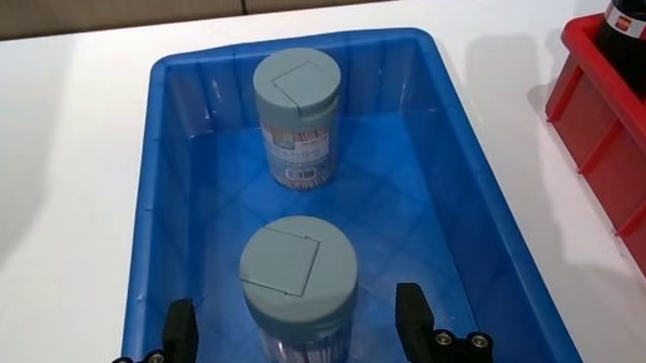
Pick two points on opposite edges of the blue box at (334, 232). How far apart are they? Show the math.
Physical span: about 17.0 cm
Edges: (136, 222), (523, 243)
Span in pixels = sqrt((523 - 136)^2 + (243 - 222)^2) = 388 px
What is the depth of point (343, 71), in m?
0.31
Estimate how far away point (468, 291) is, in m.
0.26
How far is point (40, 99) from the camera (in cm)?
39.0
